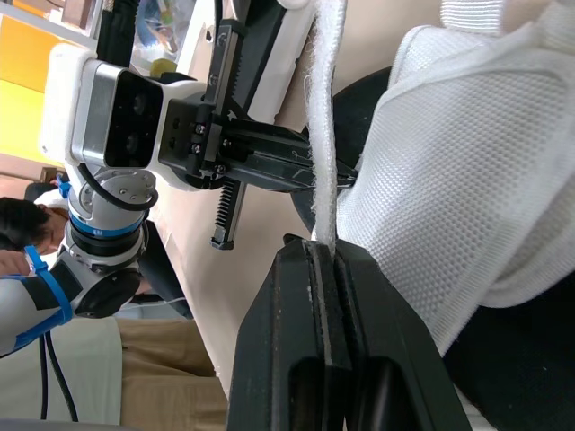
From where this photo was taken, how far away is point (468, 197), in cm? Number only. 9.7
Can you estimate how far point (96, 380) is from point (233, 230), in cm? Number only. 64.9
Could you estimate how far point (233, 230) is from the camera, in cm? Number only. 20.2
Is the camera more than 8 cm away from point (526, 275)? yes
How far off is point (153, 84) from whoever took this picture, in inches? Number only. 6.4
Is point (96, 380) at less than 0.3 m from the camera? no
